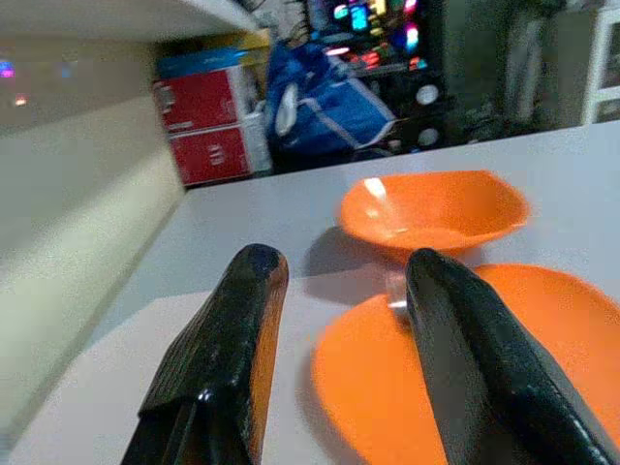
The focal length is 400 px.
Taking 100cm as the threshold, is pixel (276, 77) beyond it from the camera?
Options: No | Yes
No
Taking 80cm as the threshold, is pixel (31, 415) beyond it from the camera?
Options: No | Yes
No
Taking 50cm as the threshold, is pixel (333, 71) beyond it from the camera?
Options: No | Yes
Yes
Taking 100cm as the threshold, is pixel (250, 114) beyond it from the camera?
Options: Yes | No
No
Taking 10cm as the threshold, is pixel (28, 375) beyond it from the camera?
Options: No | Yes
Yes
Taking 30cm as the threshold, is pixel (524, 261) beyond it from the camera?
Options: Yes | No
Yes
